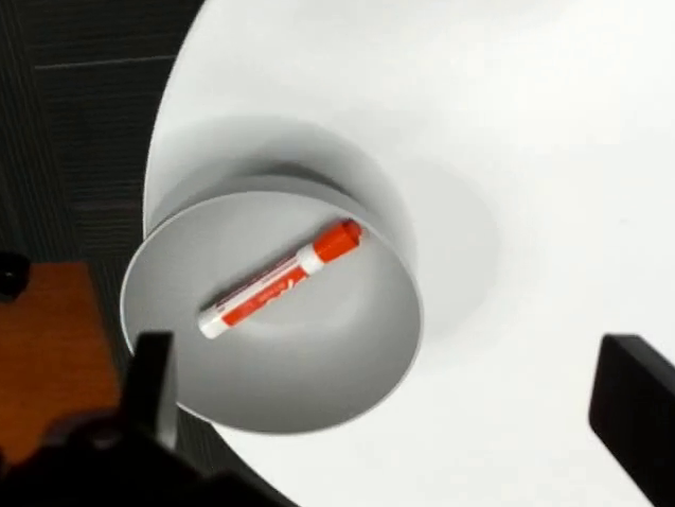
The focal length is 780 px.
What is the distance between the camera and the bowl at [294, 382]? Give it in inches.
19.6 inches
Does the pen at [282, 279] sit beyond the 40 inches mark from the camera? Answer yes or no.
no
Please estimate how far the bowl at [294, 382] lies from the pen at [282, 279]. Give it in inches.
2.9 inches
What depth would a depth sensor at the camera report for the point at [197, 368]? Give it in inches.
18.8 inches
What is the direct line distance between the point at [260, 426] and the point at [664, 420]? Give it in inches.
14.0 inches
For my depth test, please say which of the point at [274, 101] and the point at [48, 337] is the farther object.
the point at [48, 337]
